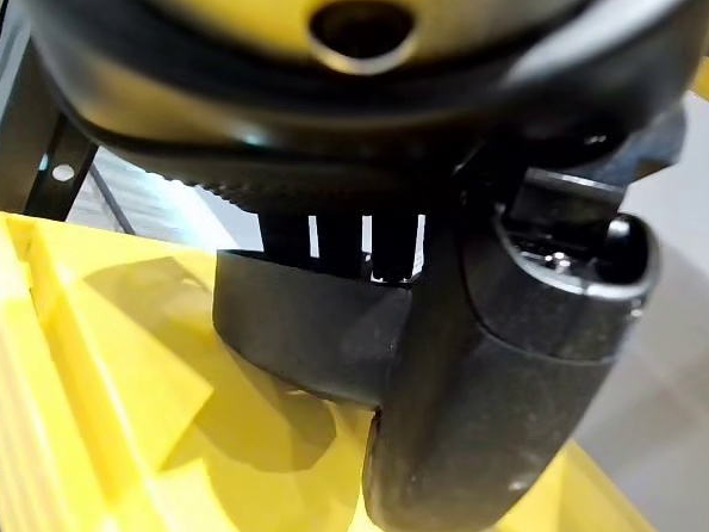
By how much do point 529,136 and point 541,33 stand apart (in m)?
0.012

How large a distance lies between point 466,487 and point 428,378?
1.08 inches

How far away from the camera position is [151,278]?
0.158m

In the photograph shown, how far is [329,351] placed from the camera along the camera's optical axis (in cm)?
10.3

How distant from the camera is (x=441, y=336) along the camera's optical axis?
6.4cm

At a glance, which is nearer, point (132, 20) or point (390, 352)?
point (132, 20)

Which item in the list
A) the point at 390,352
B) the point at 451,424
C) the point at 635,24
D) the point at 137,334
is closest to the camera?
the point at 635,24

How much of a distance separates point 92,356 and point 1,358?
23 mm

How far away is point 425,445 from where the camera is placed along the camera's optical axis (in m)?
0.071

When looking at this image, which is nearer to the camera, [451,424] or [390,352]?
[451,424]

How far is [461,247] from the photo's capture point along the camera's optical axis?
59 mm

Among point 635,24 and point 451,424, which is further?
point 451,424

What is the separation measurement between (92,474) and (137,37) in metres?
0.113

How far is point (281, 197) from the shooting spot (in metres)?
0.075

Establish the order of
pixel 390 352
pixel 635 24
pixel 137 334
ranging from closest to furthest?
pixel 635 24 < pixel 390 352 < pixel 137 334

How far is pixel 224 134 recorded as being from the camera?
0.174 ft

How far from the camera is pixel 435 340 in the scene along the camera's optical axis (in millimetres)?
66

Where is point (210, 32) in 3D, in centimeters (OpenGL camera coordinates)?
(-1.7, 2.7, -4.4)

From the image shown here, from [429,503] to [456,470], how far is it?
0.50 inches

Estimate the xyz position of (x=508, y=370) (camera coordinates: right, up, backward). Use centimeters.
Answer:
(2.6, -1.8, -6.0)

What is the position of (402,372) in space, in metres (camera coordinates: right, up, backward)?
(0.010, -0.023, -0.075)

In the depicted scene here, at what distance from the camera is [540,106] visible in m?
0.046
